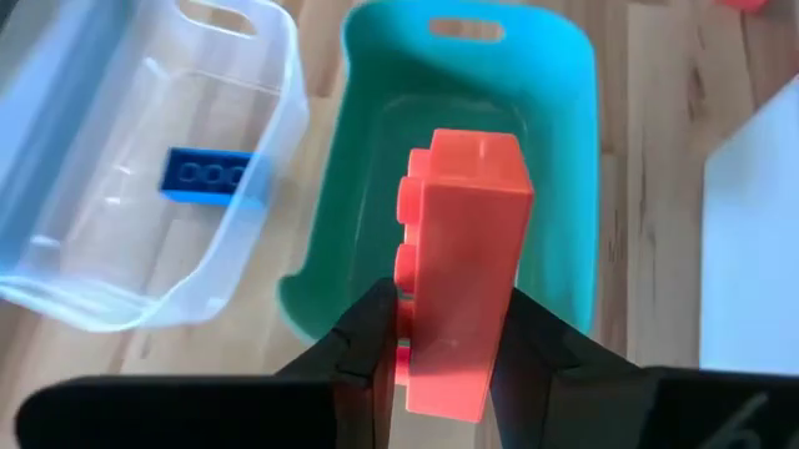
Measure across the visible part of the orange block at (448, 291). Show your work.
Actual size ≈ 6.7 cm
Edges: (428, 413), (476, 132)
Apparent size = √((476 - 428)² + (413 - 132)²) = 285 px
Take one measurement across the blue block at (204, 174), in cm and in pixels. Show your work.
Actual size ≈ 3.5 cm
Edges: (202, 204), (207, 150)
Apparent size = √((207 - 202)² + (204 - 150)²) = 54 px
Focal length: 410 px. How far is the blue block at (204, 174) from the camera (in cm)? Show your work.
Distance = focal length × actual size / apparent size = 410 × 3.5 / 54 = 26.6 cm
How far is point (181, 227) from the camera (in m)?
0.27
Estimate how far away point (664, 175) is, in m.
0.28
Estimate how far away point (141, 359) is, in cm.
25.0
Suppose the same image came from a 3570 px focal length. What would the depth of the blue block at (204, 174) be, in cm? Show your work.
Distance = focal length × actual size / apparent size = 3570 × 3.5 / 54 = 231.4 cm
